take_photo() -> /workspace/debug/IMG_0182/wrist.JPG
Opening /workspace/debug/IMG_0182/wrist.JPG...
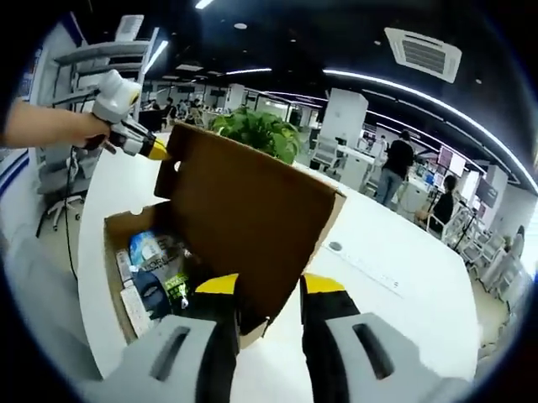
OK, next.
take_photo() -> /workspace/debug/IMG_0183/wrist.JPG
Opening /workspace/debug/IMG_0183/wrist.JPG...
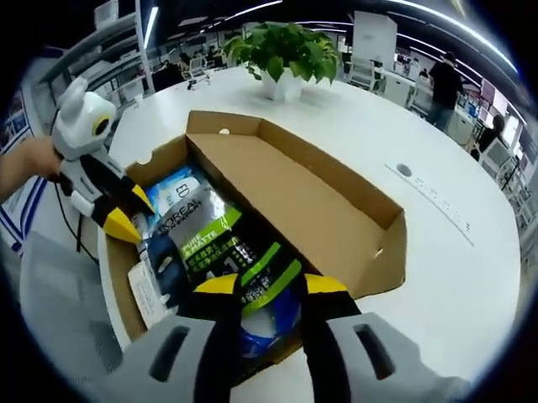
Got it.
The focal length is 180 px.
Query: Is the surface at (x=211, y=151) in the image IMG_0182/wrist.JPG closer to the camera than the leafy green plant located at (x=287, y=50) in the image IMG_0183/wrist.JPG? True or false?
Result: true
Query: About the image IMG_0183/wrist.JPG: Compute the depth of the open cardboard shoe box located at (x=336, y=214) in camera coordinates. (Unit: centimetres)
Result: 18.7 cm
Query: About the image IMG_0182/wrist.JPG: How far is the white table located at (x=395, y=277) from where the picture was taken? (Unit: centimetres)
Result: 36.2 cm
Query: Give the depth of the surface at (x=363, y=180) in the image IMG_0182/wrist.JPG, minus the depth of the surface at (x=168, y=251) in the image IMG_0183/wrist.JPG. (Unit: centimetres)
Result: 257.5 cm
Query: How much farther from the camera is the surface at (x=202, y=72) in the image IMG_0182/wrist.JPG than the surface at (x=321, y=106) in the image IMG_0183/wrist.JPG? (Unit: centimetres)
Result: 451.3 cm
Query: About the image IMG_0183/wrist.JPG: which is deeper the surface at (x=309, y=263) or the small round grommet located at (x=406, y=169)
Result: the small round grommet located at (x=406, y=169)
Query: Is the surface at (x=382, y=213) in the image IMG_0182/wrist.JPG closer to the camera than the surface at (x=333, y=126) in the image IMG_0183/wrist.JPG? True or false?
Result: false
